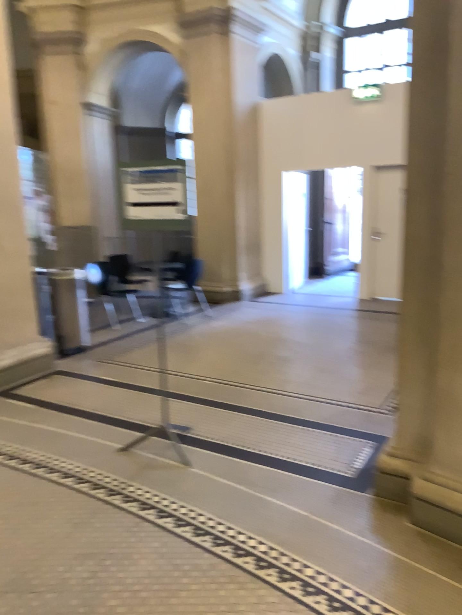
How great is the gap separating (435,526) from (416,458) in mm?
360

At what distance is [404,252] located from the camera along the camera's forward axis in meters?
2.50

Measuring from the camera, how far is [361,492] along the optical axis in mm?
2764

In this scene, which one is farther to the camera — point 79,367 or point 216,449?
point 79,367

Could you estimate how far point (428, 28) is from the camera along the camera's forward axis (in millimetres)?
2229

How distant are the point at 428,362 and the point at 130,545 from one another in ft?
5.51

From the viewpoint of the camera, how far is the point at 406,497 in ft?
8.32

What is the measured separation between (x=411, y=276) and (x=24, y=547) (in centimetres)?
224

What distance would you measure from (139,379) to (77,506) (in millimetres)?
1947

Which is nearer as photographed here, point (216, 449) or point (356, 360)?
point (216, 449)

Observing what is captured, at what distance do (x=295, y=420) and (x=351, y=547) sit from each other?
1395mm

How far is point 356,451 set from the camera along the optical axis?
3.19 metres

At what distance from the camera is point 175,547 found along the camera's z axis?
7.75ft

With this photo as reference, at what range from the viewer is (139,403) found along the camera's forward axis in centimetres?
408

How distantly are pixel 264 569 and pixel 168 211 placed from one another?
196 cm

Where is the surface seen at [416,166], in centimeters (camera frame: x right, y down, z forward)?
(87, -63, 241)

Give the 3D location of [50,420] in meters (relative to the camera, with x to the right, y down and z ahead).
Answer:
(-1.33, 0.89, 3.81)

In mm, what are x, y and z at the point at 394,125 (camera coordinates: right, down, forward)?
(784, -839, 2453)

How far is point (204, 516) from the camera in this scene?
2590 millimetres

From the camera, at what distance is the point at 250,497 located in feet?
8.99
